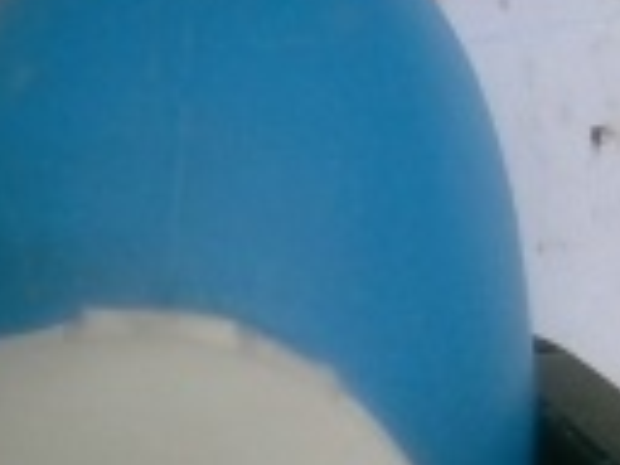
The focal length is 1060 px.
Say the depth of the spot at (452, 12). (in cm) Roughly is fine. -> It's roughly 40cm from the lens.
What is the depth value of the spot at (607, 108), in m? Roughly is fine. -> Its depth is about 0.41m.
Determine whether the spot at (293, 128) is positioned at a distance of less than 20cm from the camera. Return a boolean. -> true
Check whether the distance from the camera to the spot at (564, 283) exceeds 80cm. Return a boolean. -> false
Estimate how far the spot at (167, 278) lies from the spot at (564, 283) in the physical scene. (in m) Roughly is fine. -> Around 0.35m.
